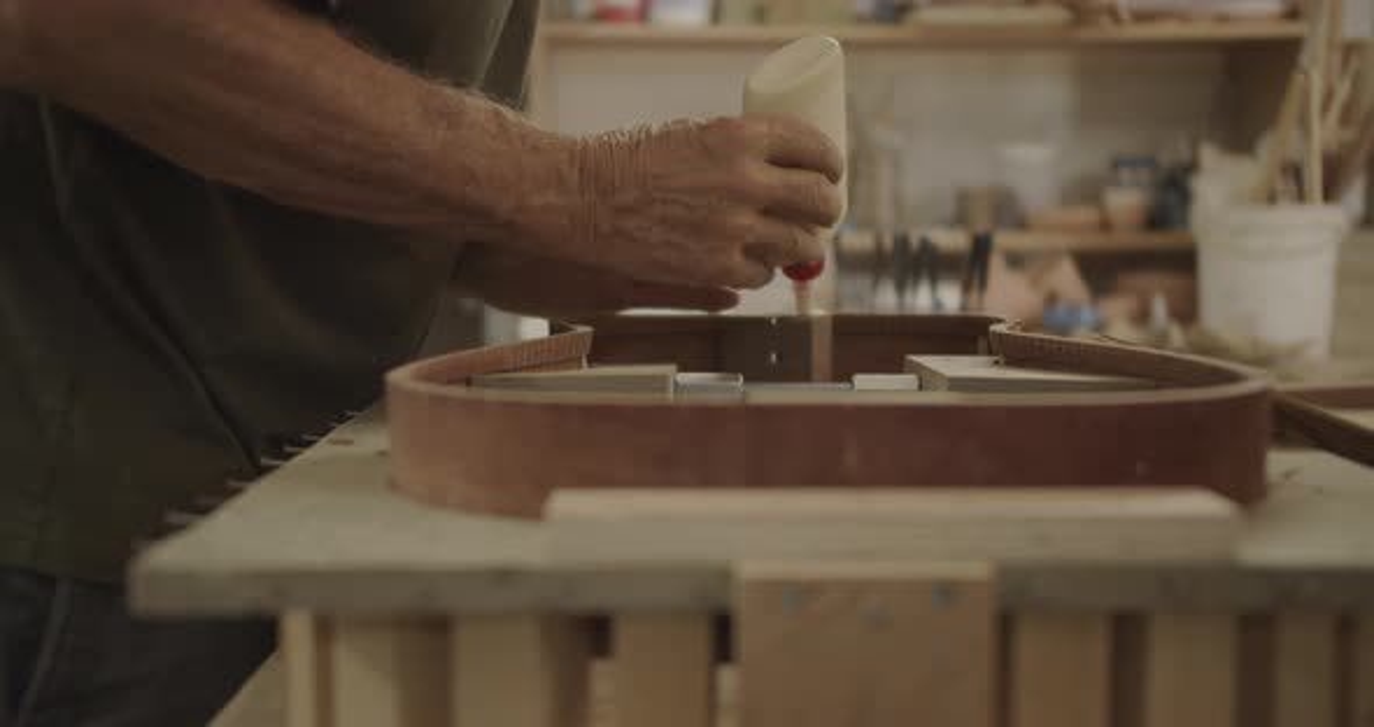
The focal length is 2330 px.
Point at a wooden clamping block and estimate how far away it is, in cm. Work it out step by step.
Pixel: (1009, 378)
Opposite edges: (907, 371), (1153, 387)
Apparent size = √((1153 − 907)² + (387 − 371)²) = 247 px
True size ≈ 13.2 cm
Depth = focal length × true size / apparent size = 2330 × 13.2 / 247 = 124.5 cm
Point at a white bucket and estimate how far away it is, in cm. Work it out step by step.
Pixel: (1272, 273)
Opposite edges: (1198, 234), (1333, 306)
Apparent size = √((1333 − 1198)² + (306 − 234)²) = 153 px
True size ≈ 18.5 cm
Depth = focal length × true size / apparent size = 2330 × 18.5 / 153 = 281.7 cm
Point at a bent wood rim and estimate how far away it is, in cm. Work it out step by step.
Pixel: (820, 436)
Opposite edges: (394, 429), (1268, 415)
Apparent size = √((1268 − 394)² + (429 − 415)²) = 874 px
True size ≈ 38.8 cm
Depth = focal length × true size / apparent size = 2330 × 38.8 / 874 = 103.4 cm
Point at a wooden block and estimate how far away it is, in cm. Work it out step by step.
Pixel: (890, 525)
Opposite edges: (546, 530), (1240, 525)
Apparent size = √((1240 − 546)² + (530 − 525)²) = 694 px
True size ≈ 28.7 cm
Depth = focal length × true size / apparent size = 2330 × 28.7 / 694 = 96.4 cm
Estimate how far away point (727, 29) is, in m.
3.070
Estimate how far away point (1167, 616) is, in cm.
97.6
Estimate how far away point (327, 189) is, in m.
1.213
